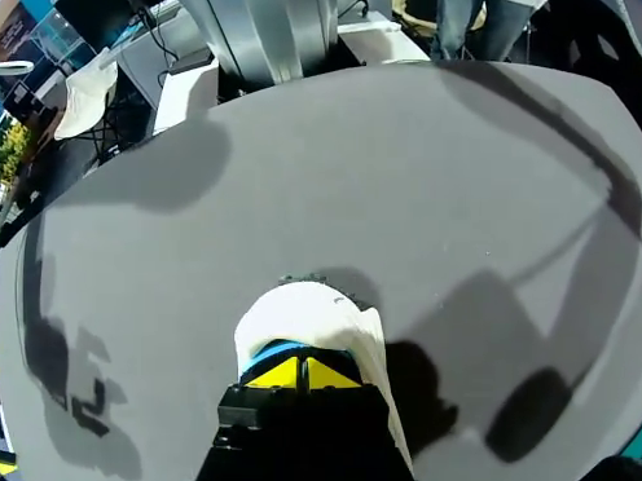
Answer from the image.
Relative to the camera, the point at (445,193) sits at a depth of 24 centimetres.
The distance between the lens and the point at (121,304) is 24 centimetres.
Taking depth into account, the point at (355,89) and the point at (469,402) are 35 centimetres apart.
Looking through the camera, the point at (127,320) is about 23 centimetres away.
